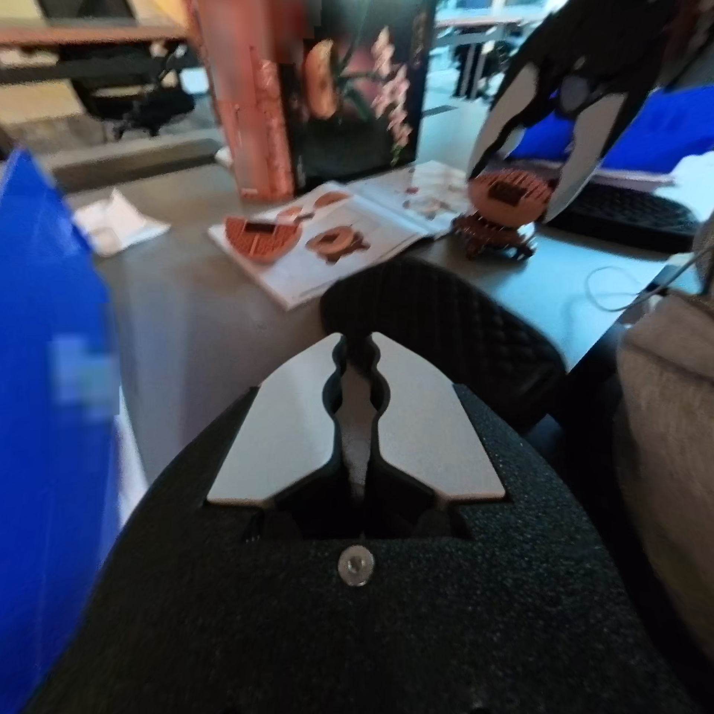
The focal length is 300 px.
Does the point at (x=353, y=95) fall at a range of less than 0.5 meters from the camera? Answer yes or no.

Yes

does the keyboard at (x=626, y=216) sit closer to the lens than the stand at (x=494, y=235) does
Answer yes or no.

No

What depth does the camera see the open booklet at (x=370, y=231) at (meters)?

0.337 meters

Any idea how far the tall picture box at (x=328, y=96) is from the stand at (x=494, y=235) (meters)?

0.260 meters

